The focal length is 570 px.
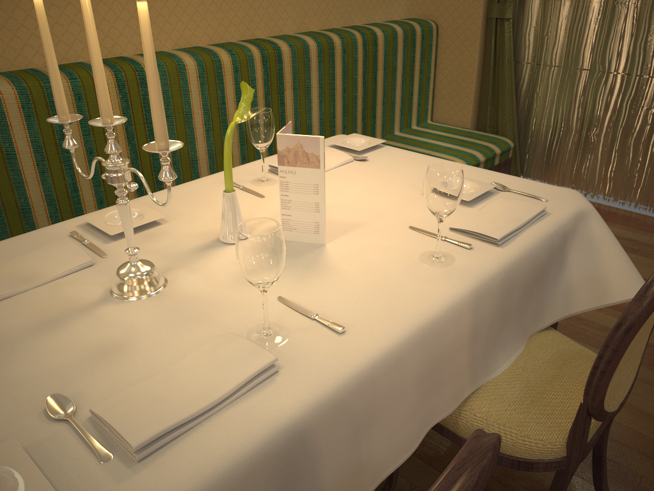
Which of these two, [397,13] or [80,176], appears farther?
[397,13]

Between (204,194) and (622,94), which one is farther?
(622,94)

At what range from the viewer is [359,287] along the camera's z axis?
1223 mm

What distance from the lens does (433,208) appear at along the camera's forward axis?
125 cm

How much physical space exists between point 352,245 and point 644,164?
2.69 metres

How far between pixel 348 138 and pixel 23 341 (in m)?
1.40

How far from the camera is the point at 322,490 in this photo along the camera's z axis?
3.15 ft

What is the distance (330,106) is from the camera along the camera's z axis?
3190 millimetres

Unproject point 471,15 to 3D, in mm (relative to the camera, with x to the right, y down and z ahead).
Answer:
(912, -1447, 3570)

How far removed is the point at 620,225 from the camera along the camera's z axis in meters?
3.25

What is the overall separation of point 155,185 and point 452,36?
7.43 feet

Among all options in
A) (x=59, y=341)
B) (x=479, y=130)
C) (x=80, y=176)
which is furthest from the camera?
(x=479, y=130)

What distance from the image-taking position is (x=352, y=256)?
4.43 ft

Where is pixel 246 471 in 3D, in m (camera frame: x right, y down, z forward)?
(-0.12, 0.33, 0.83)

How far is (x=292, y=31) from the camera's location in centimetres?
306

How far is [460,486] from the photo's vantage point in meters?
0.53

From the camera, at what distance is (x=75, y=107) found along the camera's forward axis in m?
2.16

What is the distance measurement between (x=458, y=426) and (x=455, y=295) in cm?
32

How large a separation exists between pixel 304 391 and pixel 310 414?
0.13ft

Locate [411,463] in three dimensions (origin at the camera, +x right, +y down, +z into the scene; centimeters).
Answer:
(26, 67, 174)

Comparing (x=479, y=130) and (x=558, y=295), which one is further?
(x=479, y=130)

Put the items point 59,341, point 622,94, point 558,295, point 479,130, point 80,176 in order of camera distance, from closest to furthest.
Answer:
point 59,341, point 558,295, point 80,176, point 622,94, point 479,130

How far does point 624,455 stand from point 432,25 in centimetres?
284
